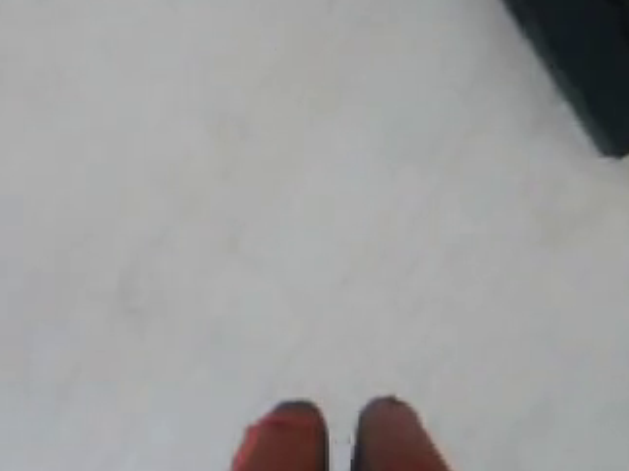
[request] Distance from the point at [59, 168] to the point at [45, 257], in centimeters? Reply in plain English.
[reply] The segment joining the point at [45, 257] and the point at [59, 168] has a length of 2.3 cm.
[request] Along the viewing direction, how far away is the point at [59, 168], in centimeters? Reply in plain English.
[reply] The distance between the lens and the point at [59, 168] is 23.6 cm.
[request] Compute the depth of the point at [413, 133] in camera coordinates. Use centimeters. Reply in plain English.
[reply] The point at [413, 133] is at a depth of 22.0 cm.
